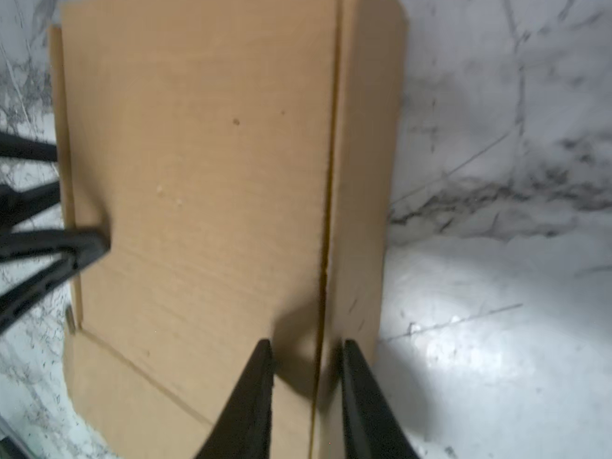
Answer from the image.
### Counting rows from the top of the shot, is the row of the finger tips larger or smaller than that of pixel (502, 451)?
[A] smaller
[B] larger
[A] smaller

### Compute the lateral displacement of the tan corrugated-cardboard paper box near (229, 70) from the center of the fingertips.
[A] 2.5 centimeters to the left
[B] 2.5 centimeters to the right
[A] 2.5 centimeters to the left

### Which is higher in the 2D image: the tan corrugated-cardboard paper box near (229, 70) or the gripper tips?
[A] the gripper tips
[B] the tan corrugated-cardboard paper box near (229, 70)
[B] the tan corrugated-cardboard paper box near (229, 70)

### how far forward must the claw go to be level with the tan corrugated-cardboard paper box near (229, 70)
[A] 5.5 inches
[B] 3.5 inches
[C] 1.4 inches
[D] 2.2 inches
[C] 1.4 inches

